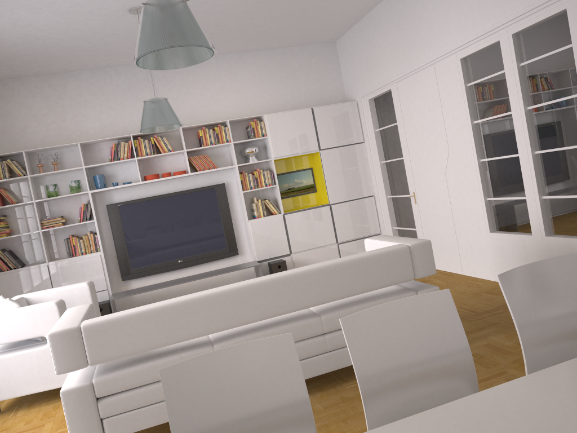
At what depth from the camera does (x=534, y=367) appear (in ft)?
6.54

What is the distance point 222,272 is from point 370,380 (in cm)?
501

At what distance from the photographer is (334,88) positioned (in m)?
7.95

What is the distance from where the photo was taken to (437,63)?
18.2 ft

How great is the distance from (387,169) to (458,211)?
1961 mm

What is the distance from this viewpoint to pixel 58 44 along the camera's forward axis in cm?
573

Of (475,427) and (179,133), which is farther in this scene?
(179,133)

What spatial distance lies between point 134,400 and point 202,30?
2.23 meters

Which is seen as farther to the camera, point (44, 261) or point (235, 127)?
point (235, 127)

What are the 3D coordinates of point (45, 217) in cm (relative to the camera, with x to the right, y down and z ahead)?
(-326, 15, 669)

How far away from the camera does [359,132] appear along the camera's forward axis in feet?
25.0

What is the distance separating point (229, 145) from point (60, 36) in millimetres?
2639

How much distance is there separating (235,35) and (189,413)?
5829mm

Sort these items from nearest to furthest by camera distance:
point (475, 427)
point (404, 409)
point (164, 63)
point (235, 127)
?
point (475, 427), point (404, 409), point (164, 63), point (235, 127)

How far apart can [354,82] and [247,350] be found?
640 cm

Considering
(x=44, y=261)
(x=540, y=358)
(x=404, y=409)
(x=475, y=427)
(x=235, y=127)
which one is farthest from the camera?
(x=235, y=127)

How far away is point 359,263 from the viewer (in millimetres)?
3486

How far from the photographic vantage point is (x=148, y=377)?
3.10m

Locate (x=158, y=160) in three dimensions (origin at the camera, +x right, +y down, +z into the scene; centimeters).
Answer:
(-185, -65, 710)

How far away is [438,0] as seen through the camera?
532 cm

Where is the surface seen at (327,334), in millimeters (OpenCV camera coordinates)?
(266, 882, 3443)

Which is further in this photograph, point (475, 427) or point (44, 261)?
point (44, 261)

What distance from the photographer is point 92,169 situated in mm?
6855
